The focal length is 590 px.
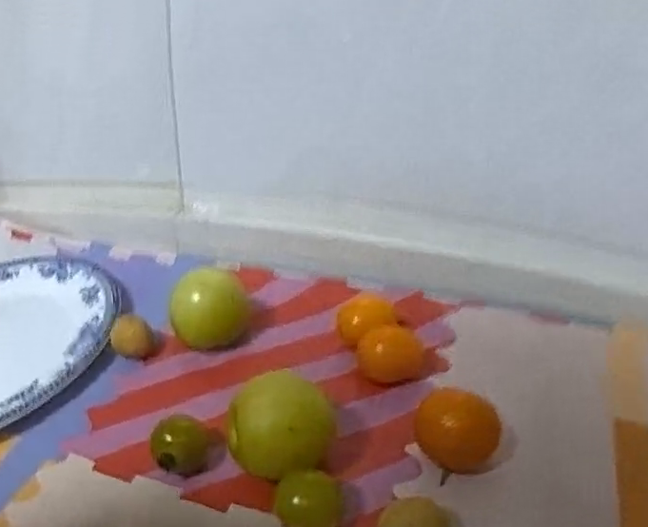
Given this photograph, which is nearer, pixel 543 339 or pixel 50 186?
pixel 543 339

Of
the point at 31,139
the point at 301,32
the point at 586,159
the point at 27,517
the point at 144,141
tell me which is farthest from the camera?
the point at 31,139

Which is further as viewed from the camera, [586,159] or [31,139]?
[31,139]

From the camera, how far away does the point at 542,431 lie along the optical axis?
279 mm

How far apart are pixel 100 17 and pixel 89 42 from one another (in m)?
0.02

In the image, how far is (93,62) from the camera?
40.0 cm

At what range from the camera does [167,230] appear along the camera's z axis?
42.9cm

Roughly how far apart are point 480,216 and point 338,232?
0.304 feet

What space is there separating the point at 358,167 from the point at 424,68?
79 millimetres

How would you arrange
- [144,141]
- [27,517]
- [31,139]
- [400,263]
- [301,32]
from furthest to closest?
1. [31,139]
2. [144,141]
3. [400,263]
4. [301,32]
5. [27,517]

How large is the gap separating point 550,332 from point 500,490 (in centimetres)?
12.8

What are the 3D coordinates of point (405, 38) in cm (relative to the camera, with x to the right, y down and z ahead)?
(4.4, -13.5, 32.7)

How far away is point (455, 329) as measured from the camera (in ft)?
1.15

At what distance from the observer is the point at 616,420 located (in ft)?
0.93

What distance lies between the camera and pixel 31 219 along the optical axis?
18.54 inches

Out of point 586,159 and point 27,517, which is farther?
point 586,159

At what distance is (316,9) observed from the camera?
335 mm

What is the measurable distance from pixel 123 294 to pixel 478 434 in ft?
0.89

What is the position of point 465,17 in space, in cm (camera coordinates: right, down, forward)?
(7.5, -14.4, 30.9)

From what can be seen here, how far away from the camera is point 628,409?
291 mm

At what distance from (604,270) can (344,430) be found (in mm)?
191

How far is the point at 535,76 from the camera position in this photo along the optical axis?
12.19 inches

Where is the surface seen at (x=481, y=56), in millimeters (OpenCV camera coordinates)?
(86, -123, 316)
